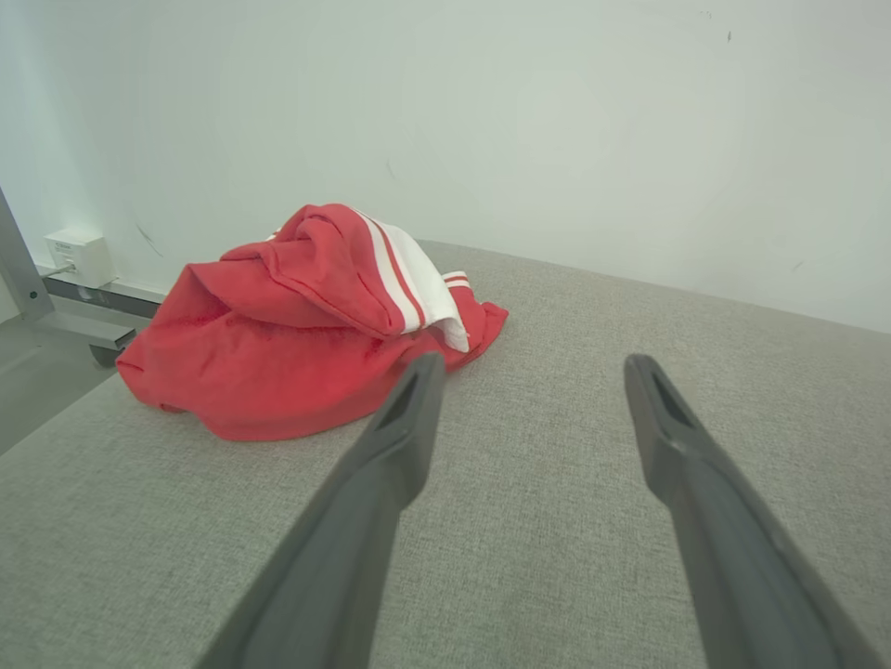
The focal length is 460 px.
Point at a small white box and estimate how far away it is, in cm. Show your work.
Location: (77, 247)
Endpoints: (73, 228), (87, 286)
Apparent size = √((87 - 73)² + (286 - 228)²) = 60 px
Real size ≈ 10.6 cm
Depth = focal length · real size / apparent size = 460 · 10.6 / 60 = 81.3 cm
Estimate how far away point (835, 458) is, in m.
0.258
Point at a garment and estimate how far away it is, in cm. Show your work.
Location: (288, 333)
Endpoints: (148, 403), (432, 263)
Apparent size = √((432 - 148)² + (403 - 263)²) = 317 px
Real size ≈ 15.8 cm
Depth = focal length · real size / apparent size = 460 · 15.8 / 317 = 22.9 cm
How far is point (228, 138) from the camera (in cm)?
65.1
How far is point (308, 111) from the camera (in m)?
0.612
